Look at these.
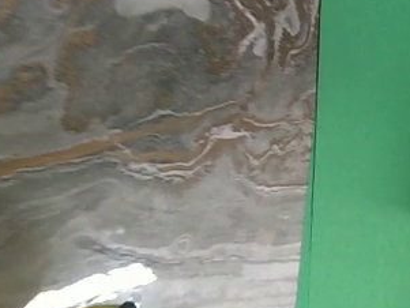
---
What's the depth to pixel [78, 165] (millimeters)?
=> 106 mm
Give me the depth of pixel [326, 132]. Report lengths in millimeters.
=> 145 mm
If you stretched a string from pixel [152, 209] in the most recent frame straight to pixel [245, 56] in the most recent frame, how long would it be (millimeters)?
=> 40 mm
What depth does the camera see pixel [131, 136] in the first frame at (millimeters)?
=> 112 mm
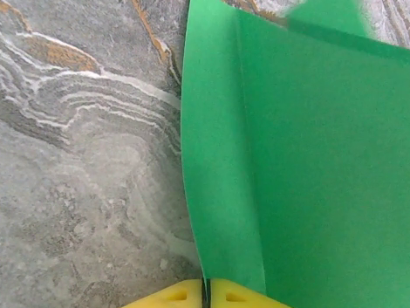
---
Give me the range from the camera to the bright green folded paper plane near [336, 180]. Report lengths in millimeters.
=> 101 mm
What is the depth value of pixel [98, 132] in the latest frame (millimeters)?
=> 79 mm
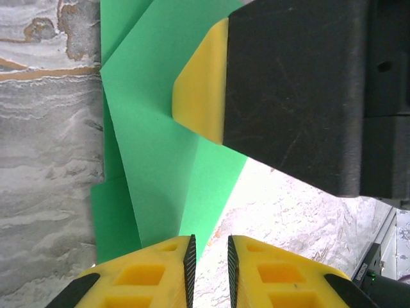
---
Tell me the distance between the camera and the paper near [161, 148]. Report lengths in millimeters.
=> 100 mm
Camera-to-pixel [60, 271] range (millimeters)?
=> 86 mm
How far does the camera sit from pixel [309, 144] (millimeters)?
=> 61 mm
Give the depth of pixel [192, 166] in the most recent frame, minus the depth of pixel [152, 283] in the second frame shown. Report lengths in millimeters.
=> 23 mm
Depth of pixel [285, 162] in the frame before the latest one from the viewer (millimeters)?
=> 103 mm
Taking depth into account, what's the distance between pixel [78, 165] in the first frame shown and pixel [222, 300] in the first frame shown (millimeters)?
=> 54 mm
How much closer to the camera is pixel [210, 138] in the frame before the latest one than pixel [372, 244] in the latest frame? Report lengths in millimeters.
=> 330 mm
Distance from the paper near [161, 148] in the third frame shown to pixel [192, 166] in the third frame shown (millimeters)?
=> 19 mm
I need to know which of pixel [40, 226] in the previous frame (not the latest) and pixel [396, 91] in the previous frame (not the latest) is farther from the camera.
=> pixel [396, 91] in the previous frame (not the latest)
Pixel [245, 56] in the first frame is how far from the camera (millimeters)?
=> 124 mm
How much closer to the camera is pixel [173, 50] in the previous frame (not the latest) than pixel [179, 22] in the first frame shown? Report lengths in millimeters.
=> 24 mm
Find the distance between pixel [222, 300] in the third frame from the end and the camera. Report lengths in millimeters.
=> 137 mm
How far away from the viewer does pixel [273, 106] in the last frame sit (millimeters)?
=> 64 mm
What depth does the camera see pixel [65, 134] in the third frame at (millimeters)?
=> 87 mm
